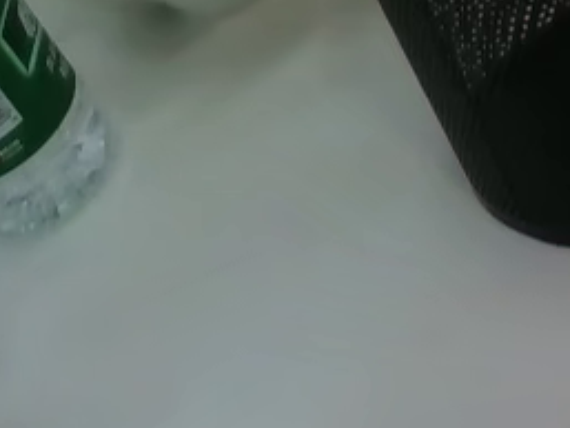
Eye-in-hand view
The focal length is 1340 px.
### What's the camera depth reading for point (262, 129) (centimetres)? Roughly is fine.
approximately 41 cm

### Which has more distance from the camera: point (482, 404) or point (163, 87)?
point (163, 87)

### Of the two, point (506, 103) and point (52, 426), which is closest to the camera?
point (506, 103)

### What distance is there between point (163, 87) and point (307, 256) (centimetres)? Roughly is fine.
approximately 11 cm

